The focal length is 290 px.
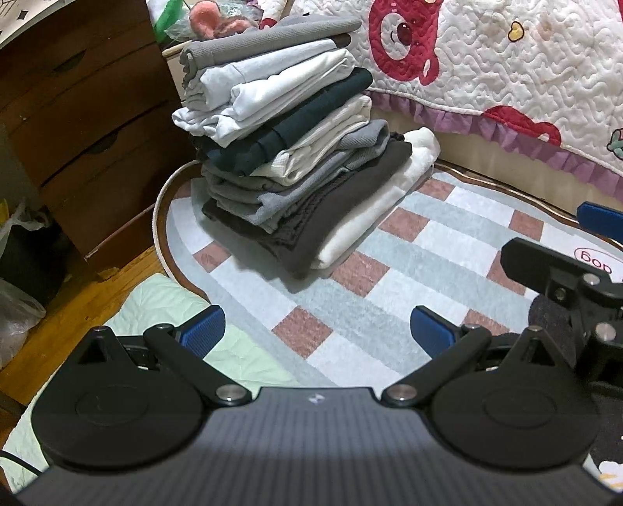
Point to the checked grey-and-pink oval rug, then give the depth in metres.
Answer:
(409, 249), 0.451 metres

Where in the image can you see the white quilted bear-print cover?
(506, 58)

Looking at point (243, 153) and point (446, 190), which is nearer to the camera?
point (243, 153)

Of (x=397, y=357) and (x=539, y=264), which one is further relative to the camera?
(x=397, y=357)

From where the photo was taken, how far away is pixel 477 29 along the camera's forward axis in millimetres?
363

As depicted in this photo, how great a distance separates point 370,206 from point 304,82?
0.22m

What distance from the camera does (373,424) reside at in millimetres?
50

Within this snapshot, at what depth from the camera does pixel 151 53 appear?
412 mm

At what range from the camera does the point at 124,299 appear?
0.49m

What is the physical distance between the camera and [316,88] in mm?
362

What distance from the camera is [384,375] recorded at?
0.31 m

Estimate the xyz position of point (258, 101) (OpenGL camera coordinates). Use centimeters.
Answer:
(-6.5, 16.2, -30.5)

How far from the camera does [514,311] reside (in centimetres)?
33.0

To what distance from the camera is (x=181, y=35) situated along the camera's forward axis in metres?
0.57

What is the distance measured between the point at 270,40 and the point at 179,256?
0.41 meters

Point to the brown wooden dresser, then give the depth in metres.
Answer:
(86, 129), 0.390 metres

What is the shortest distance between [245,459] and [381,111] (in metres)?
0.73

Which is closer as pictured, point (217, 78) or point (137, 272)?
point (217, 78)

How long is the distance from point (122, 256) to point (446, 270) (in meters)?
0.66

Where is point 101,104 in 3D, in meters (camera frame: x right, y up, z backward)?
(-0.400, 0.257, -0.391)
